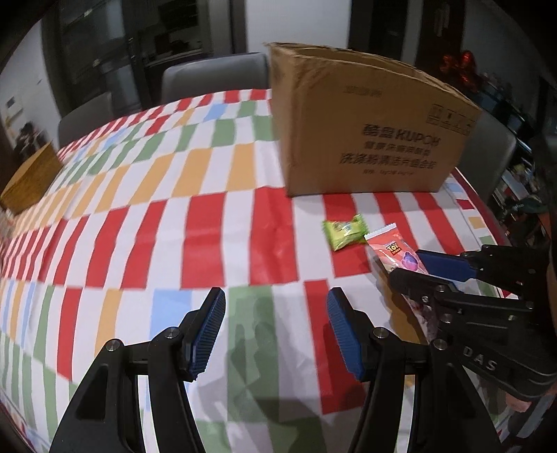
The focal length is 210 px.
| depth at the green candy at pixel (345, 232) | 189 millimetres |
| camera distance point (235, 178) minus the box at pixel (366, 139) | 81 millimetres |
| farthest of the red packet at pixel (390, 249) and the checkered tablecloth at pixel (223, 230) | the checkered tablecloth |
